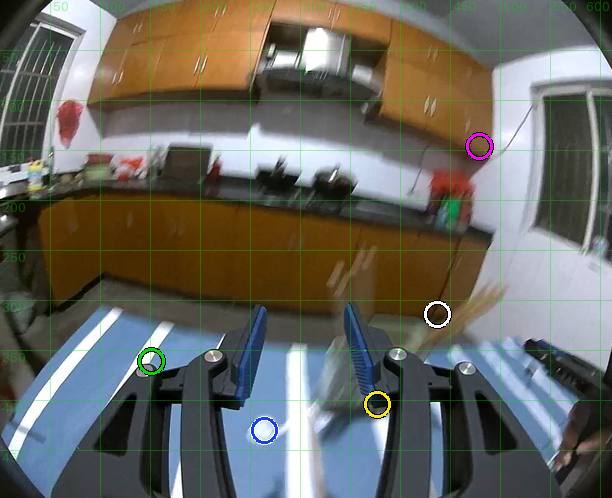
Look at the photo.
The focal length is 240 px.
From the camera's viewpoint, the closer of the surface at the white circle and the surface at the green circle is the surface at the green circle.
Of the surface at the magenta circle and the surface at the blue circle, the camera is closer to the surface at the blue circle.
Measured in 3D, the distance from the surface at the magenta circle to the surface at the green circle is 237.9 cm.
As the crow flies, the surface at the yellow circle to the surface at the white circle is 203.3 cm.
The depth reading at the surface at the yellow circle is 6.6 cm.
